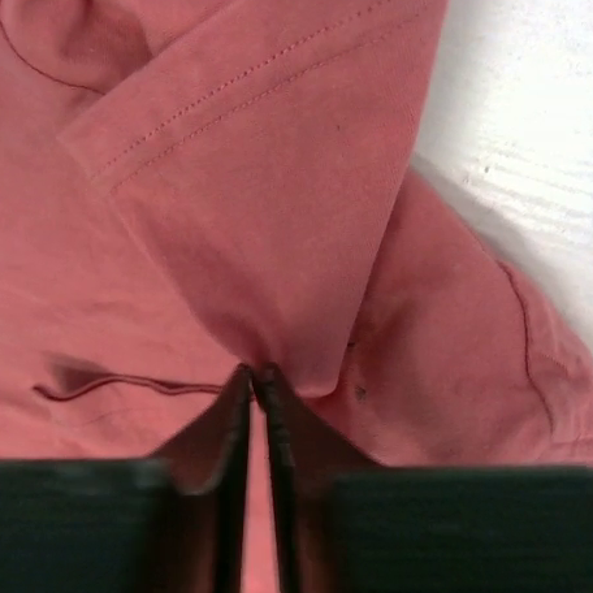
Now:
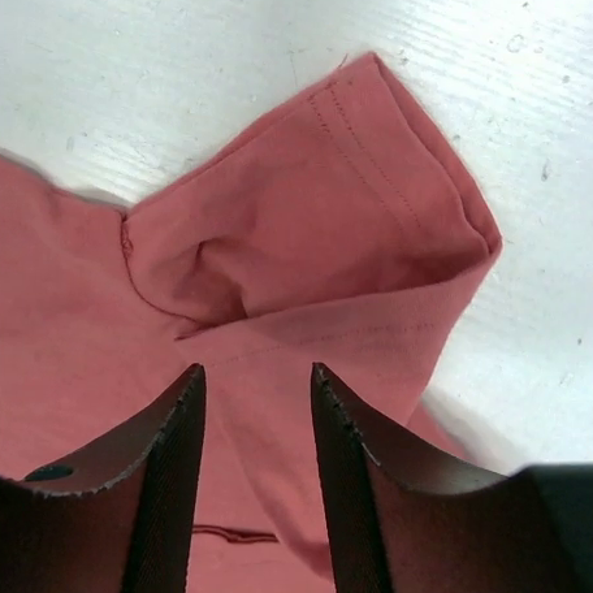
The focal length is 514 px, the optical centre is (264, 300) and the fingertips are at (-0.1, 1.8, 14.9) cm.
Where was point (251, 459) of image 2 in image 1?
[196, 286]
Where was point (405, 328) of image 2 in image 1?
[349, 16]
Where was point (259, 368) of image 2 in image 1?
[178, 150]
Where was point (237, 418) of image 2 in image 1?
[167, 238]
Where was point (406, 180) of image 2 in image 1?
out of view
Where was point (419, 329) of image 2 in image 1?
[371, 14]
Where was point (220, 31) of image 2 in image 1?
out of view
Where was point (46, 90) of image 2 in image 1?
out of view
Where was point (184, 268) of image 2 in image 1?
[68, 9]
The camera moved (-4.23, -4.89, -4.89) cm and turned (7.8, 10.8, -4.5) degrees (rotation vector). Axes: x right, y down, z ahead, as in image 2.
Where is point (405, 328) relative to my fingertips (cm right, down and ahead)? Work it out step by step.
Same point in image 1: (349, 16)
Lens distortion: small
Corrected for the turn = (349, 16) rotated by (-7.8, -10.8, 4.5) degrees = (267, 108)
Shift in y = 108 - 328 = -220 px
Pixels from centre = 108 - 300 = -192 px
Depth = (focal length × move down - pixels from centre × move ahead) / shift = (514 × (-4.89) - (-192) × (-4.89)) / (-220) = (-2513.46 - 938.88) / (-220) = -3452.34 / (-220) = 15.7 cm
Right of the camera = (x - centre x) × depth / focal length = (405 - 264) × 15.7 / 514 = 4.3 cm
Down from the camera = (y - centre y) × depth / focal length = (328 - 300) × 15.7 / 514 = 0.9 cm
Offset = (right, down, depth) - fingertips = (4.3, 0.9, 15.7) - (-0.1, 1.8, 14.9) = (4.4, -0.9, 0.8) cm
Between the fingers? maybe
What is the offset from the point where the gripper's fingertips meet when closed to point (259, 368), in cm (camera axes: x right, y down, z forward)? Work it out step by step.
Same point in image 1: (178, 150)
Lens distortion: small
Corrected for the turn = (178, 150) rotated by (-7.8, -10.8, 4.5) degrees = (88, 208)
Shift in x = 88 - 259 = -171 px
Pixels from centre = 88 - 264 = -176 px
Depth = (focal length × move right - pixels from centre × move ahead) / shift = (514 × (-4.23) - (-176) × (-4.89)) / (-171) = (-2174.22 - 860.64) / (-171) = -3034.86 / (-171) = 17.7 cm
Right of the camera = (x - centre x) × depth / focal length = (259 - 264) × 17.7 / 514 = -0.2 cm
Down from the camera = (y - centre y) × depth / focal length = (368 - 300) × 17.7 / 514 = 2.3 cm
Offset = (right, down, depth) - fingertips = (-0.2, 2.3, 17.7) - (-0.1, 1.8, 14.9) = (-0.1, 0.5, 2.8) cm
Between the fingers? no
